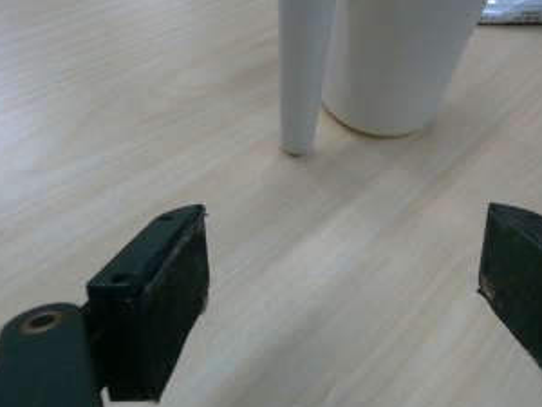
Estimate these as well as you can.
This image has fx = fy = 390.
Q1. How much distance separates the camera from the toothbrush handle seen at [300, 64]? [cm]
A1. 15.7 cm

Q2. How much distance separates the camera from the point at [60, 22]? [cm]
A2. 27.7 cm

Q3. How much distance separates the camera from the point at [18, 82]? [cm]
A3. 23.5 cm

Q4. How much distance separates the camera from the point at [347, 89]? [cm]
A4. 19.9 cm

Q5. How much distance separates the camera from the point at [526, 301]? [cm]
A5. 7.6 cm

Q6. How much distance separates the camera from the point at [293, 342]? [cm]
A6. 14.7 cm

